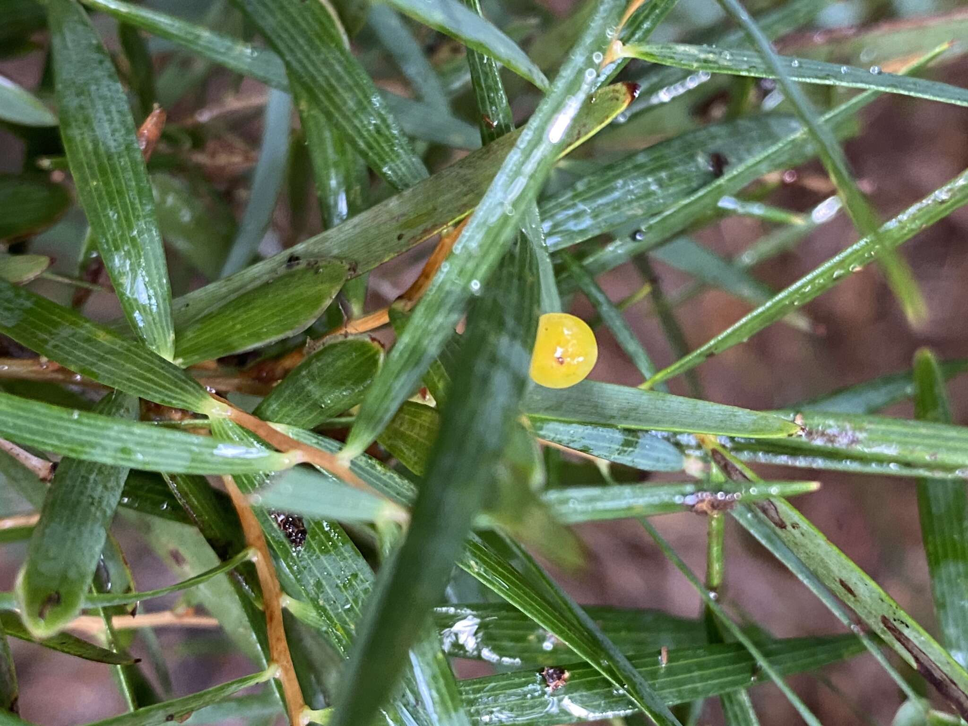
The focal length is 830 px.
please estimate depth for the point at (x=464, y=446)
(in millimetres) 59 mm
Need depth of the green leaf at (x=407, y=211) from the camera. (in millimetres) 91 mm
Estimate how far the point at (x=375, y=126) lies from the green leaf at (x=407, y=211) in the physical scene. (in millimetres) 13 mm
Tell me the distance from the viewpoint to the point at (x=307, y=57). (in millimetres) 96 mm
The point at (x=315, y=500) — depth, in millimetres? 67 mm
